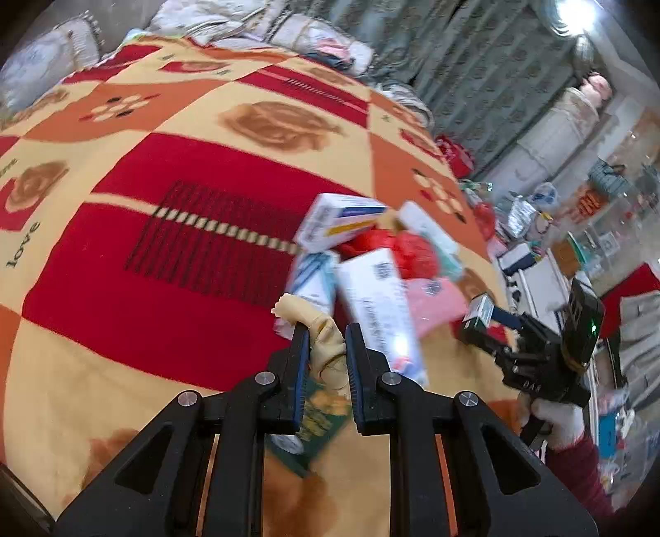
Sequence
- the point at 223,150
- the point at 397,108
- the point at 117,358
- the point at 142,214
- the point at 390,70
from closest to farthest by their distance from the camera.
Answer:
the point at 117,358
the point at 142,214
the point at 223,150
the point at 397,108
the point at 390,70

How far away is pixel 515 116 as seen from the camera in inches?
60.40

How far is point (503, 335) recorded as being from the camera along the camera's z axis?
1.076ft

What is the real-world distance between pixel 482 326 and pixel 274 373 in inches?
9.49

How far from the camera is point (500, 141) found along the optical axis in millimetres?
1792

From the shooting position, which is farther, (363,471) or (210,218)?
(210,218)

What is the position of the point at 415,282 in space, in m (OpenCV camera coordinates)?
(0.082, 0.011, 0.224)

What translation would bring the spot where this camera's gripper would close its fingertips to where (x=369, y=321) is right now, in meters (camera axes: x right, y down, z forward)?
(0.031, 0.002, 0.047)

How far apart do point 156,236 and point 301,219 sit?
14.1cm

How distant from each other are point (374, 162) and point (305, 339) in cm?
37.8

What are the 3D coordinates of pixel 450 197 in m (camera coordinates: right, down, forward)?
(0.271, -0.159, 0.496)

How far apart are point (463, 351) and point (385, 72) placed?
1794 millimetres

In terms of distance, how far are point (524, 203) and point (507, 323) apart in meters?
2.09

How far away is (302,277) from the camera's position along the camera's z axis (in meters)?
0.18

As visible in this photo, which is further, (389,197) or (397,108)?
(397,108)

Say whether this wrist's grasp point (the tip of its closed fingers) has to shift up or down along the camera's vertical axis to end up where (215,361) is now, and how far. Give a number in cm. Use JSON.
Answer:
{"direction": "down", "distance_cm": 2.5}

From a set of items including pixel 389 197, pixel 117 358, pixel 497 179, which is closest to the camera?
pixel 117 358

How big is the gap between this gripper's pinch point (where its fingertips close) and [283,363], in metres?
0.05

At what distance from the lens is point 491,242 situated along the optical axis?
173.8 centimetres

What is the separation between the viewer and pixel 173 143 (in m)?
0.23

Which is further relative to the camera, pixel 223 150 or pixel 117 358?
pixel 223 150

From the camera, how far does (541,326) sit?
23.6 cm

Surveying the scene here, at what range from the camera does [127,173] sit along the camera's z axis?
0.18m

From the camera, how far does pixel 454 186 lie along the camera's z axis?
55.9 centimetres

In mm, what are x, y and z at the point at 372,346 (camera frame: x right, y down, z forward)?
(33, 55, 177)

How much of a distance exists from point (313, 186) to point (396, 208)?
13.0 cm

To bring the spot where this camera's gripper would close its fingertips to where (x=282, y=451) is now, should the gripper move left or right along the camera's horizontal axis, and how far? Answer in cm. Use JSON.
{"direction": "left", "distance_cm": 2.7}
